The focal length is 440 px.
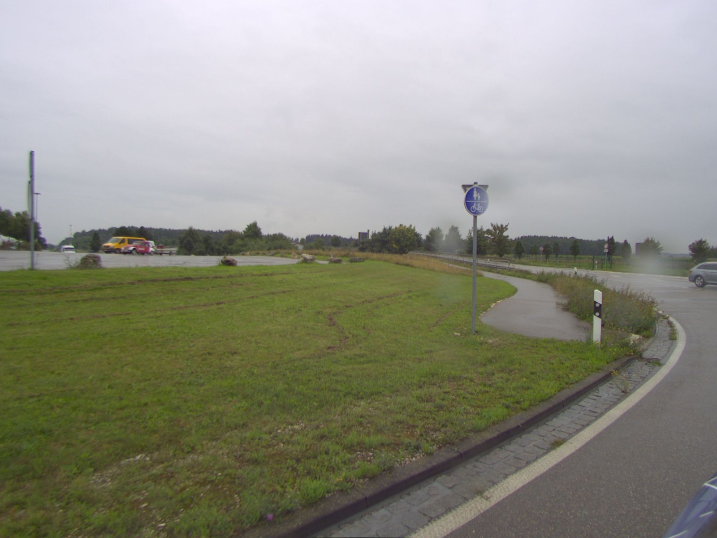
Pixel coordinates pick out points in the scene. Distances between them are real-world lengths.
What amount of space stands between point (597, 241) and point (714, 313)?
9360mm

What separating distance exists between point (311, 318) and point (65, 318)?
432 cm

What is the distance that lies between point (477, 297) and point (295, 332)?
10054 mm

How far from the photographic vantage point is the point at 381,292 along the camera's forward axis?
14.5 m

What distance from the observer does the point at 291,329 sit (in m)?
8.04

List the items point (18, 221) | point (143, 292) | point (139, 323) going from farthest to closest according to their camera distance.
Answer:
point (18, 221) → point (143, 292) → point (139, 323)

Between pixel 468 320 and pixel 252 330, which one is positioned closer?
pixel 252 330

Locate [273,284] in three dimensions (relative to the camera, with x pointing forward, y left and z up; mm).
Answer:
(13175, 2503, -422)

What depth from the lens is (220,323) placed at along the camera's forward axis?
7.98m

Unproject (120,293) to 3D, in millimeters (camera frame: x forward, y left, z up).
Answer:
(9467, 5042, -500)

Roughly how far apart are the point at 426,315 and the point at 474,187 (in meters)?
3.57

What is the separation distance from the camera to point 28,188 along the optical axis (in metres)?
10.6

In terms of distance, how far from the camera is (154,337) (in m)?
6.68

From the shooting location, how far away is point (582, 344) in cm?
796

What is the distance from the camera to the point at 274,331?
7.80m

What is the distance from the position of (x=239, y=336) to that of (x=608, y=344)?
6.25 meters

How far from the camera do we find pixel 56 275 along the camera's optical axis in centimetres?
1013

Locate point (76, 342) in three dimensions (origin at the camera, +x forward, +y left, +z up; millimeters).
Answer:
(6177, 3887, -980)

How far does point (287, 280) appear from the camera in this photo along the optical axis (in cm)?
1428

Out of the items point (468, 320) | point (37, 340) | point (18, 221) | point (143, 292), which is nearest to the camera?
point (37, 340)

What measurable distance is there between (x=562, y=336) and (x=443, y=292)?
8794 millimetres

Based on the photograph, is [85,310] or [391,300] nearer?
[85,310]

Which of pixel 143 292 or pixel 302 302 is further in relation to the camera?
pixel 302 302
